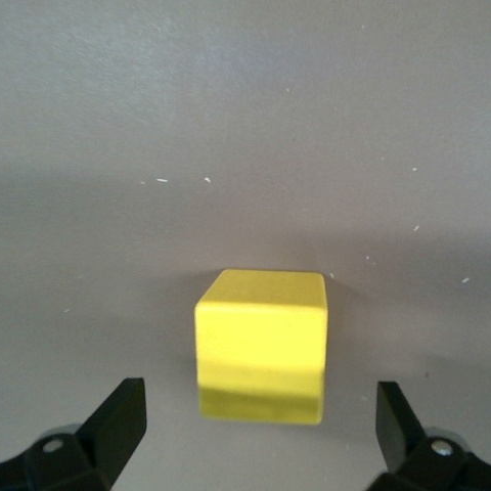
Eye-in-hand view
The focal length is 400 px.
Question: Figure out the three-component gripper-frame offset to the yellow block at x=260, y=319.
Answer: 1 millimeter left / 35 millimeters up / 15 millimeters back

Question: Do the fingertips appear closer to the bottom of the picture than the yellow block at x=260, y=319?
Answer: yes

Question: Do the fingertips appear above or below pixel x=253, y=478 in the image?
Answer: above

